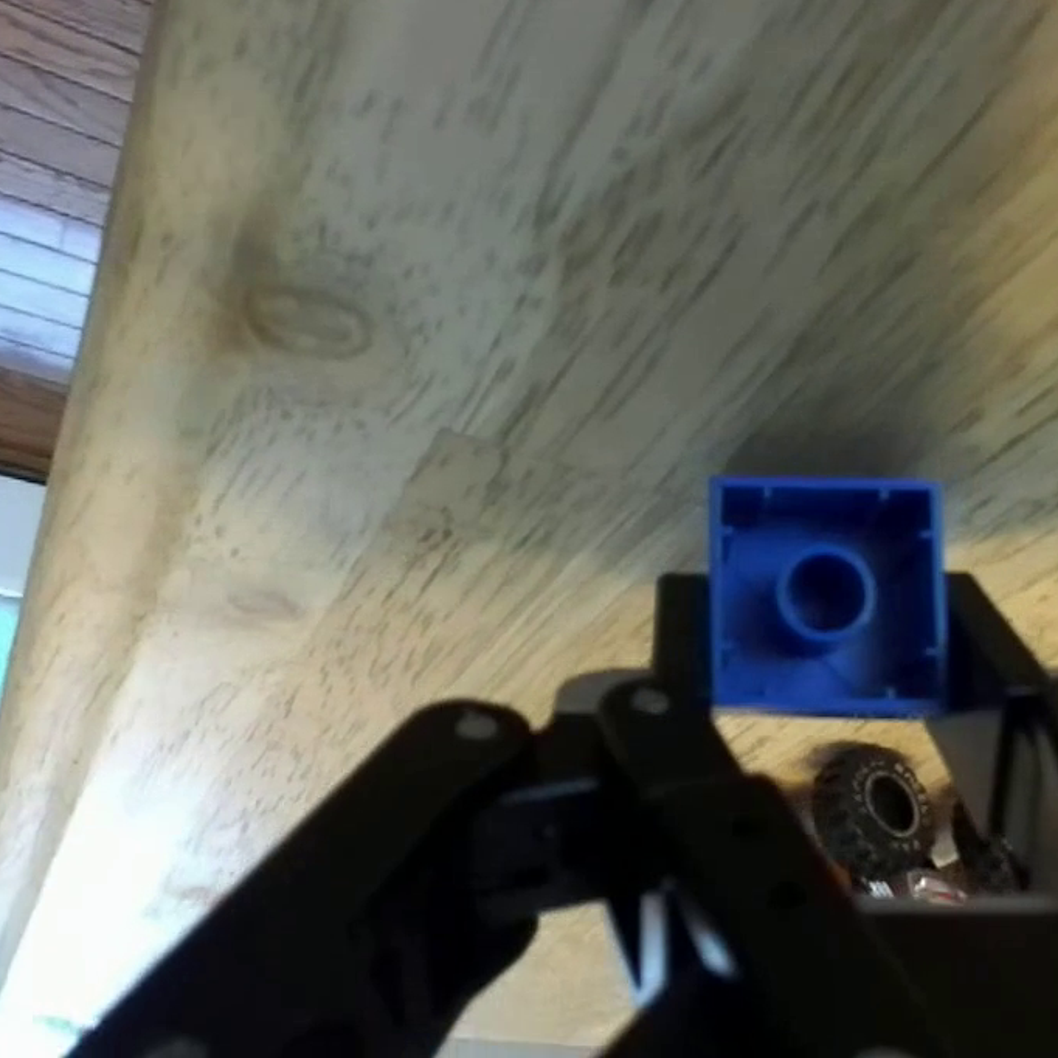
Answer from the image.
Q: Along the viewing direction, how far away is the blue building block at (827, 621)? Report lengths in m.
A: 0.156 meters
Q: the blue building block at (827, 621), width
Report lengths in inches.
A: 1.2 inches
